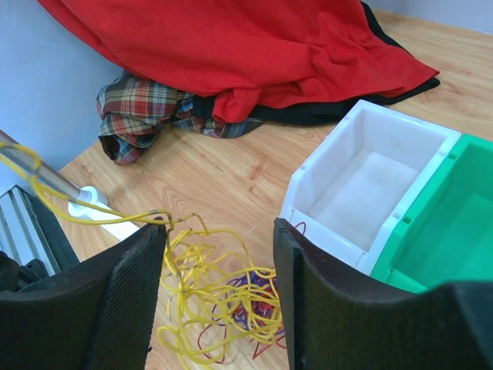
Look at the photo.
| fingertip distance (the white bin at (357,183)) | 0.335 m |
| the plaid cloth at (139,105) separation from fingertips | 0.427 m |
